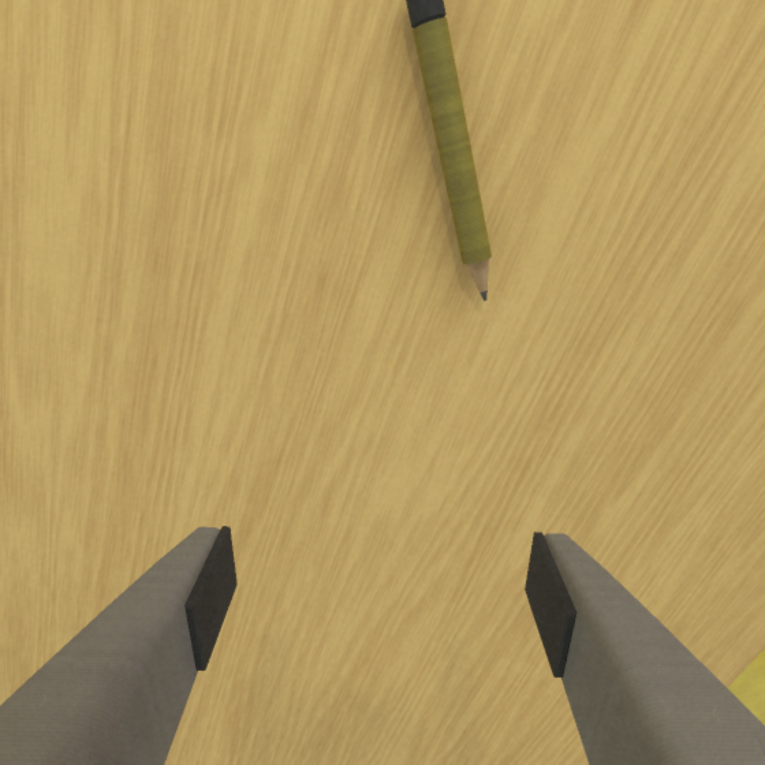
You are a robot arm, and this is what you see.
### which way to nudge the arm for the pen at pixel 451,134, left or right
I'm going with right.

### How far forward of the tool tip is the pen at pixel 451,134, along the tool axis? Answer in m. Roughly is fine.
Something like 0.07 meters.

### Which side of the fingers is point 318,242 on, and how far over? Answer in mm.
About 22 millimeters left, I think.

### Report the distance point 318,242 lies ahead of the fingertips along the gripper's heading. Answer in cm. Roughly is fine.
That'd be 8 centimeters.

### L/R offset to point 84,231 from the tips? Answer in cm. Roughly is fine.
My estimate is 10 centimeters left.

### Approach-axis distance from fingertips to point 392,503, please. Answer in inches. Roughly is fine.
4 inches forward.

